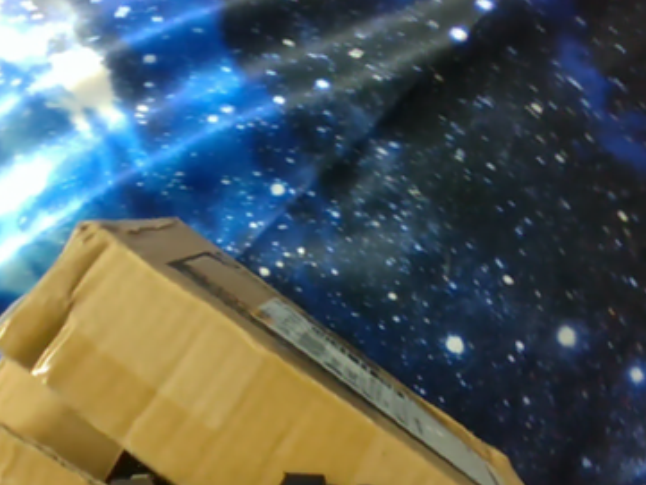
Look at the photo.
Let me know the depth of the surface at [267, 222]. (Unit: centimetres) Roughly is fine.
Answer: It's 42 cm away.
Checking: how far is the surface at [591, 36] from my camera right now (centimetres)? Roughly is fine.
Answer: I'd say 41 cm.
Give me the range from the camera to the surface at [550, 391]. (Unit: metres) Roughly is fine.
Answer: It's about 0.41 m away.
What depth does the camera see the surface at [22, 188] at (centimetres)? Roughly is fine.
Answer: Maybe 42 cm.
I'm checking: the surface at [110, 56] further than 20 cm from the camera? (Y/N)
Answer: Y
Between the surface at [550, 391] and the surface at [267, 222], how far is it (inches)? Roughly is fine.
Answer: Around 6 in, point to point.
